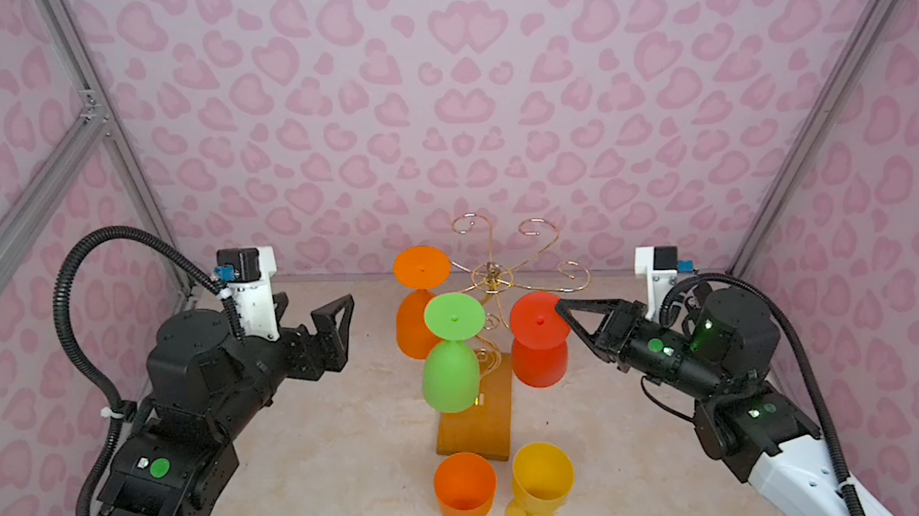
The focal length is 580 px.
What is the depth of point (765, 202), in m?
1.12
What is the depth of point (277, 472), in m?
0.96
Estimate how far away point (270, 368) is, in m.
0.55
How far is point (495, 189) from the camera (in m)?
1.10
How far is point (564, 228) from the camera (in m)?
1.18
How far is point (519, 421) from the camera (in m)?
1.01
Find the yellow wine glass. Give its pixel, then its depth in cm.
(542, 478), 83.5 cm
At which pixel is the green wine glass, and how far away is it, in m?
(453, 368), 0.762 m
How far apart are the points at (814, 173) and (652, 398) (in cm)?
68.3
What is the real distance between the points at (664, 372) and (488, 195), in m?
0.60
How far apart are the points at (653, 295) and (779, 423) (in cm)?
17.9
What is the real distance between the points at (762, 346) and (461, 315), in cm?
32.5
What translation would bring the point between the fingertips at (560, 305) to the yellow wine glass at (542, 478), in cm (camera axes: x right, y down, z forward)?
0.3, 24.5, 13.1
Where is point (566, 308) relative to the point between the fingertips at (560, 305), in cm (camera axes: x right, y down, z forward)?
0.6, 0.4, -0.8
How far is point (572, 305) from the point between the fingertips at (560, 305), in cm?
1.7
